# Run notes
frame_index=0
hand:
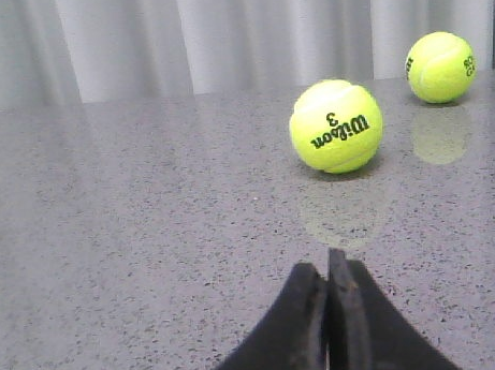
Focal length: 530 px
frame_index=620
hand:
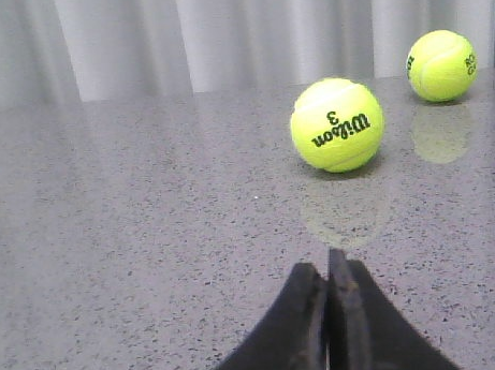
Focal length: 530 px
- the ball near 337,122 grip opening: 0.068 meters.
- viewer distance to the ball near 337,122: 0.359 meters.
